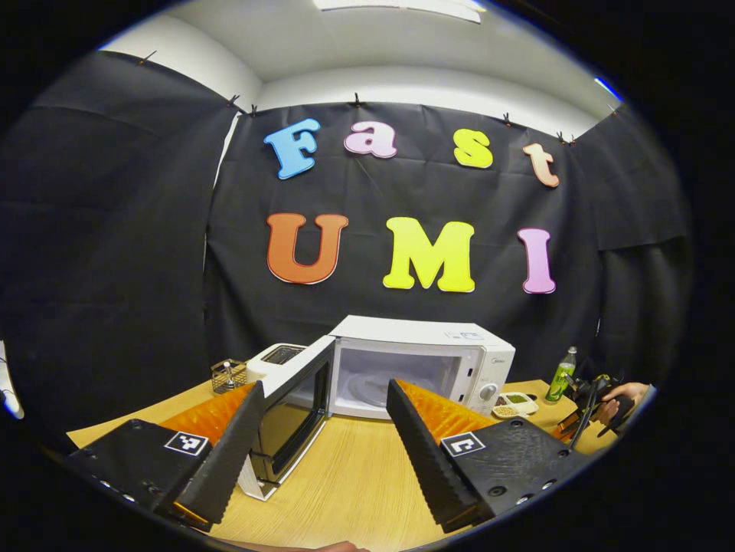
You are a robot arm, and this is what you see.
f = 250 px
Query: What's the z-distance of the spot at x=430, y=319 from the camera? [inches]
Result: About 34.3 inches.
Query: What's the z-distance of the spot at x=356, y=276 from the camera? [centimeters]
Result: About 89.8 centimeters.
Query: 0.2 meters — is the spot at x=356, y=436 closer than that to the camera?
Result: No.
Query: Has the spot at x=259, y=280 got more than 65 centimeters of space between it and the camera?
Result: Yes.
